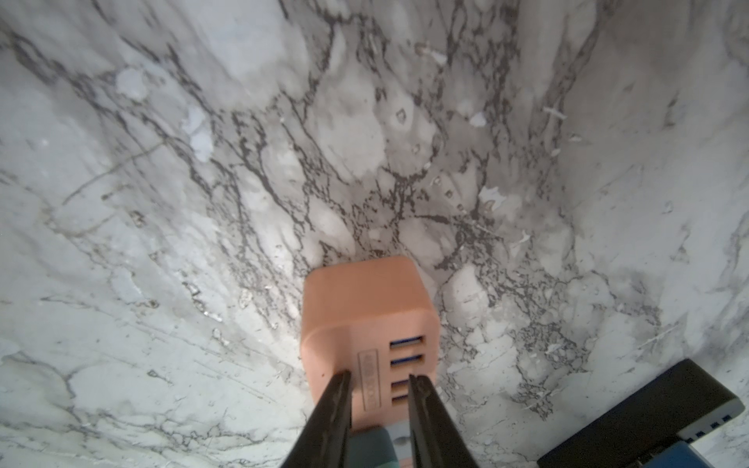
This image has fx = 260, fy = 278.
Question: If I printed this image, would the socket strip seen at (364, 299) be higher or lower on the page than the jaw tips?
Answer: In the image, the socket strip seen at (364, 299) appears higher than the jaw tips.

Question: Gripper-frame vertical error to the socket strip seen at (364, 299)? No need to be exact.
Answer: Move 0.03 m up.

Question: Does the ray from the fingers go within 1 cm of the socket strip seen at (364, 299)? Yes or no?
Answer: no

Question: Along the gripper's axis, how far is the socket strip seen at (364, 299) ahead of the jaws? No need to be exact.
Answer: It's 0.01 m.

